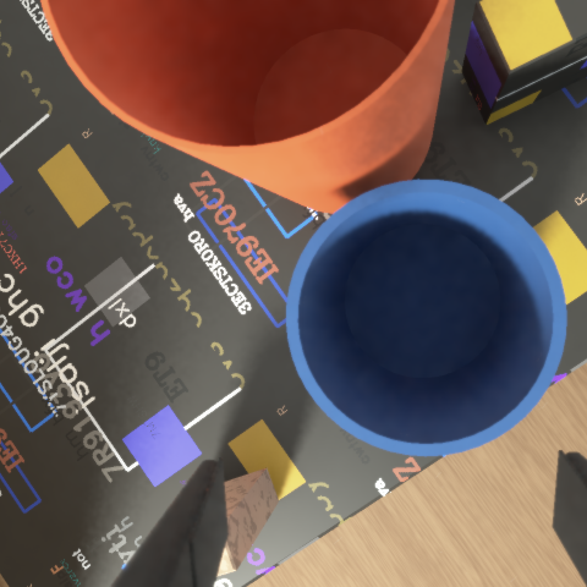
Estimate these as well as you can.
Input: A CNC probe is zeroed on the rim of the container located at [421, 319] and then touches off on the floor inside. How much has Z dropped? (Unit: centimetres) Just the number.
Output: 9.0
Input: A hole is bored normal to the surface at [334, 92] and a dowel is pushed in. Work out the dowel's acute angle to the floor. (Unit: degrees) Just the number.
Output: 90
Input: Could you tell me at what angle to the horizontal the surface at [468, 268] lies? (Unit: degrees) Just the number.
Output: 0
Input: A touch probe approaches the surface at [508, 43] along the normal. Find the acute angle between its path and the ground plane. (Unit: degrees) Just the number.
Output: 90
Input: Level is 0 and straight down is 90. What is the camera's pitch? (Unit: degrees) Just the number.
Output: 77
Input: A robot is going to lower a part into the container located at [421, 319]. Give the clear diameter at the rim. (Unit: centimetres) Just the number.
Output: 6.9
